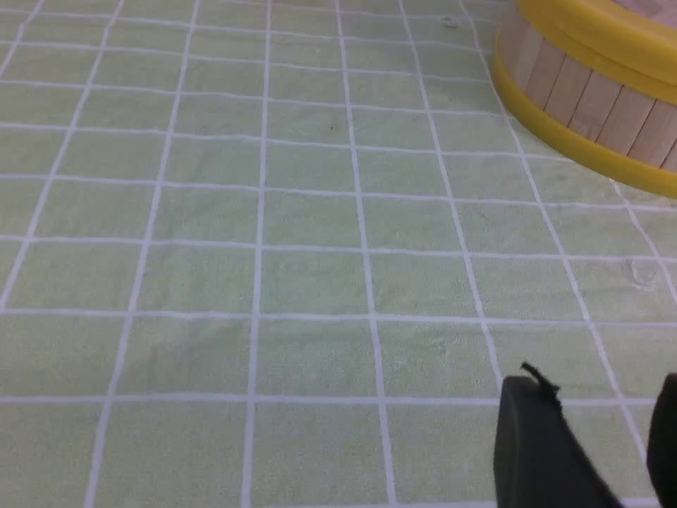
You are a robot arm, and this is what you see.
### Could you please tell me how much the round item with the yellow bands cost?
I'm sorry, but I can't tell its price from a photo.

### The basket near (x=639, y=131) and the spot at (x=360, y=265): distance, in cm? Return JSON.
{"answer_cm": 17.0}

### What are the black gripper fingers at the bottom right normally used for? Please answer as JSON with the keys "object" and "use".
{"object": "gripper fingers", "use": "grasping and holding objects"}

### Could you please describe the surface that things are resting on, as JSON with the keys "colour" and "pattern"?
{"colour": "pale green", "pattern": "grid of white lines"}

